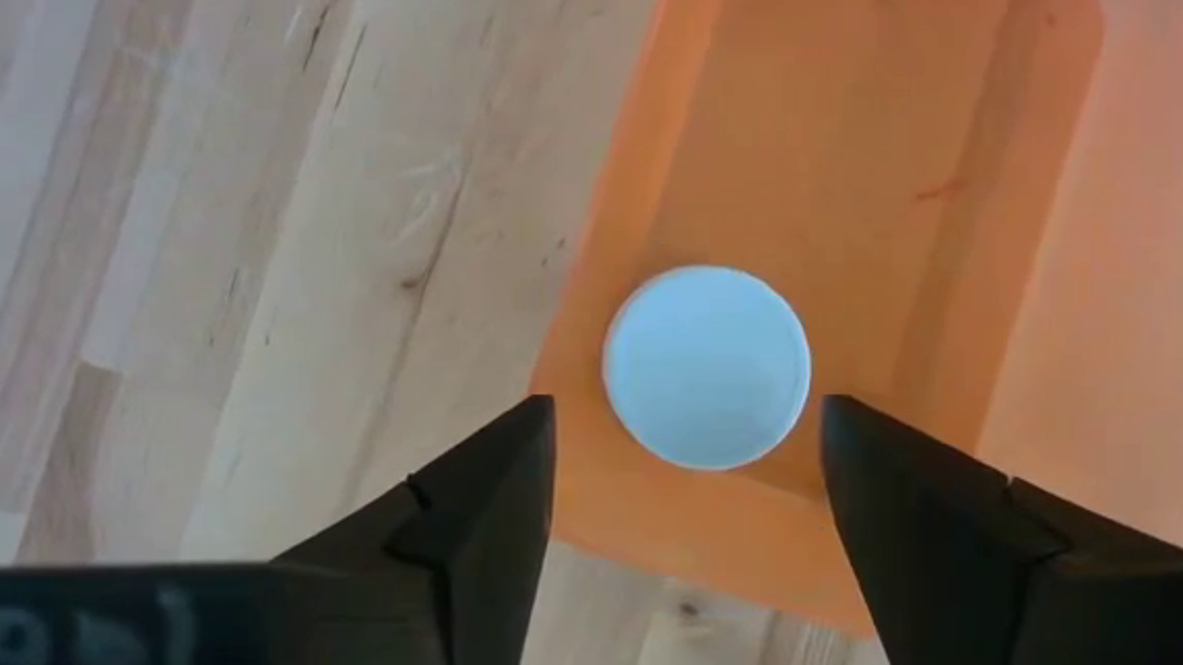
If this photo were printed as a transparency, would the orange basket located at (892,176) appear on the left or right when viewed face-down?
left

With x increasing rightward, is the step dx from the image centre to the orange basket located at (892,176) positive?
yes

